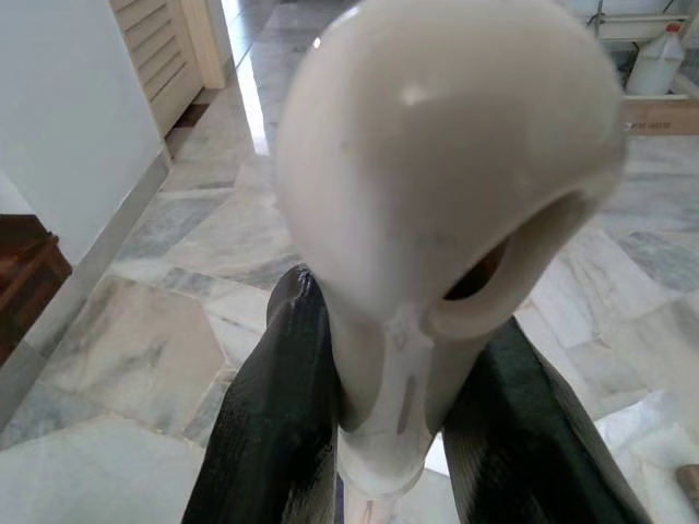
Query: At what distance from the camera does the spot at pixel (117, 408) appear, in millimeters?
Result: It's roughly 897mm from the lens.
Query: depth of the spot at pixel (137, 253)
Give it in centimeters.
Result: That's 120.5cm.
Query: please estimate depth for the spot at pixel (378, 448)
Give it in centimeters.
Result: About 8.0cm.
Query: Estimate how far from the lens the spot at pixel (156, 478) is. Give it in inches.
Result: Its depth is about 31.9in.
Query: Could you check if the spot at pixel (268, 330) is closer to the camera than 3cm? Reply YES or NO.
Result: NO
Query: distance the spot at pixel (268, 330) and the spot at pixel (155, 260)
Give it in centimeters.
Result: Roughly 122.8cm in a straight line.
